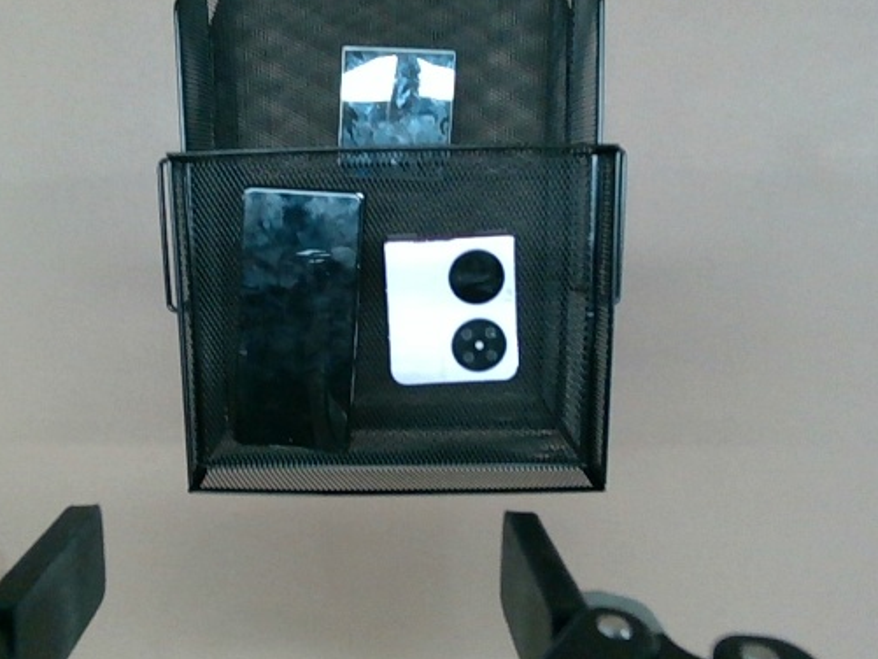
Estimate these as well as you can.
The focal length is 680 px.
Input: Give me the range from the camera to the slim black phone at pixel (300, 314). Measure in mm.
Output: About 413 mm
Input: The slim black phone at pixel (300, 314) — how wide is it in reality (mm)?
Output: About 71 mm
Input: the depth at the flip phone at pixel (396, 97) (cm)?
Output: About 50.0 cm
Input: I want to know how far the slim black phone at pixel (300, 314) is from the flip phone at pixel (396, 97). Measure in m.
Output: About 0.189 m
